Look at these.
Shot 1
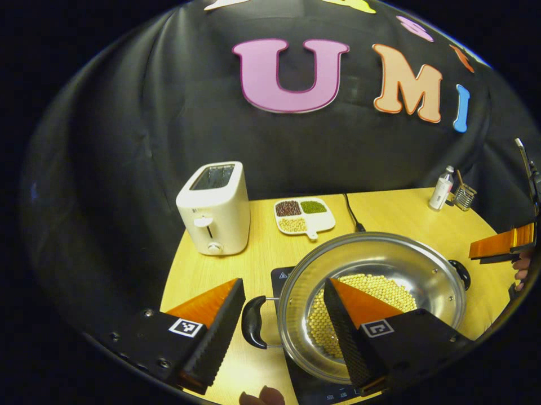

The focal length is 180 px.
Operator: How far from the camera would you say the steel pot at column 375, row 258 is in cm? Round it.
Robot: 20cm.
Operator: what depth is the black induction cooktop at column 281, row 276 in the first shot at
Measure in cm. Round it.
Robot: 28cm.
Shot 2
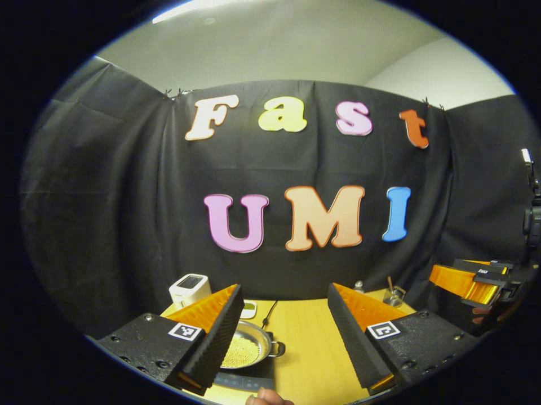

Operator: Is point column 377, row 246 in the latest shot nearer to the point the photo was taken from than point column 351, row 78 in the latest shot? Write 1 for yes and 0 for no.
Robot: 1
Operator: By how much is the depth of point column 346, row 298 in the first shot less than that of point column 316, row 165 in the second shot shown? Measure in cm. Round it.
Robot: 61cm.
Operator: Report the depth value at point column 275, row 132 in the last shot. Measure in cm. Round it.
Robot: 73cm.
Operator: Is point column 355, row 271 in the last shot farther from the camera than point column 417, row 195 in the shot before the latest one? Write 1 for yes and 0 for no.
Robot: 1
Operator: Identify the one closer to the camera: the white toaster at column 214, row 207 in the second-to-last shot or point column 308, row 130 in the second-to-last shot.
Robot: The white toaster at column 214, row 207 in the second-to-last shot.
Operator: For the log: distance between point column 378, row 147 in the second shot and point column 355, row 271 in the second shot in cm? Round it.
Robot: 67cm.
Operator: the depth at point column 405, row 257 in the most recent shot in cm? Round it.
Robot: 69cm.
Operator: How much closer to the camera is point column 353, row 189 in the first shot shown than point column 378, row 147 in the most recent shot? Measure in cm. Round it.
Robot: 10cm.
